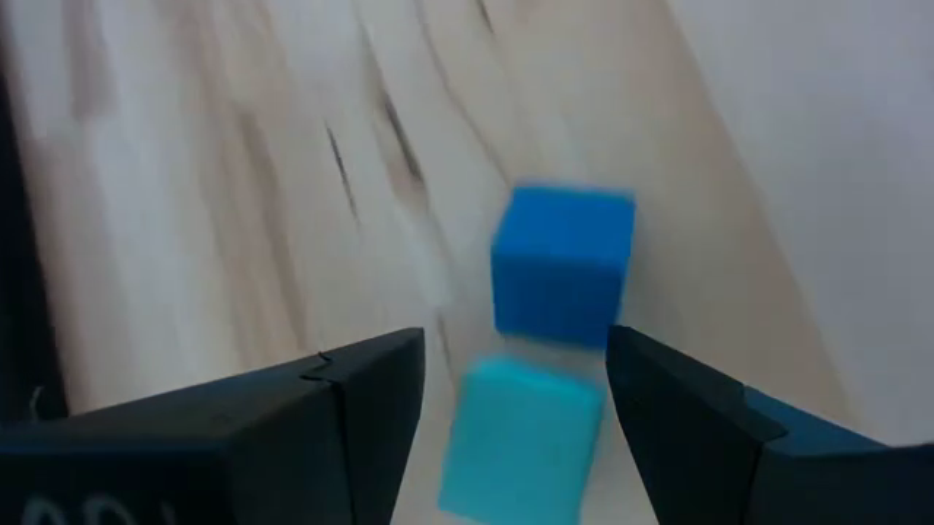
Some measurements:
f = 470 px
Image vertical correction to aim the jaws at the dark blue cube ... up
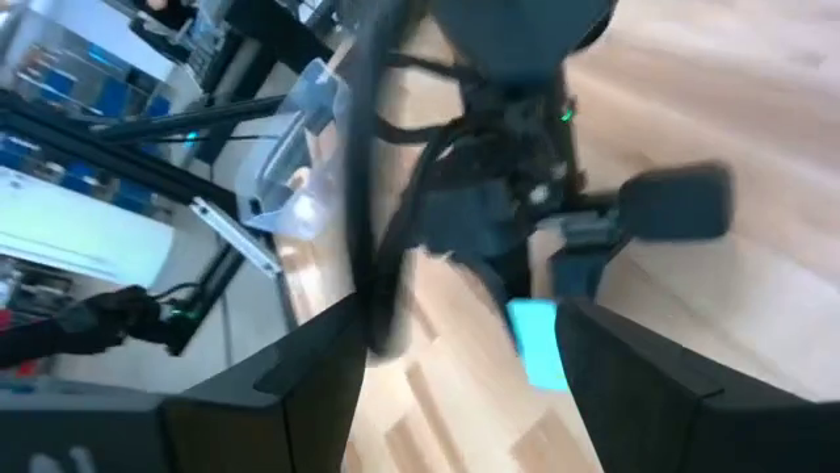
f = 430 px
Image vertical correction to aim the jaws at the wedge at [537, 344] ... down
